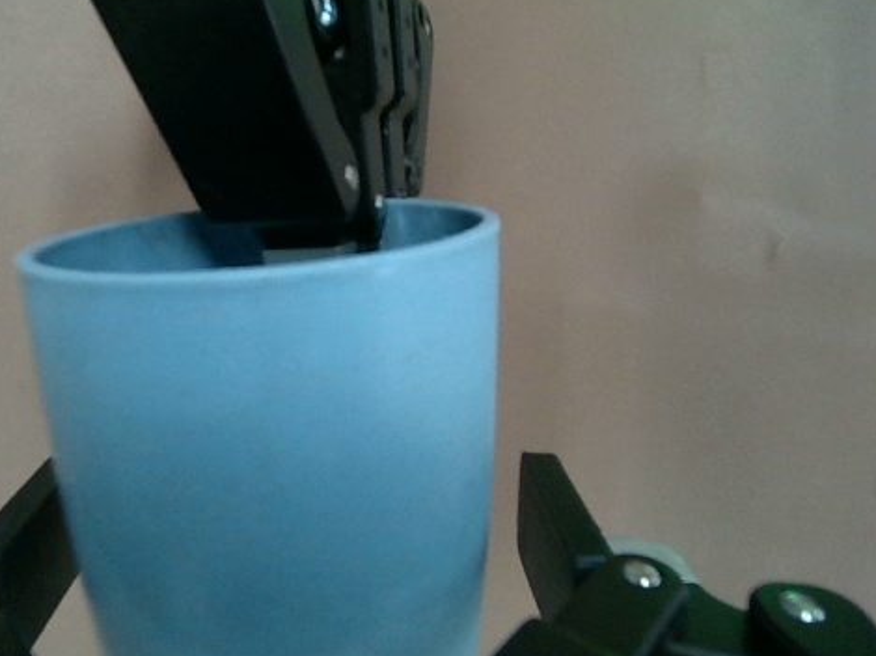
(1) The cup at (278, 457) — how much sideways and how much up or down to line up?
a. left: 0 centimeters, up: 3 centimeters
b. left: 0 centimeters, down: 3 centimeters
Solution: a
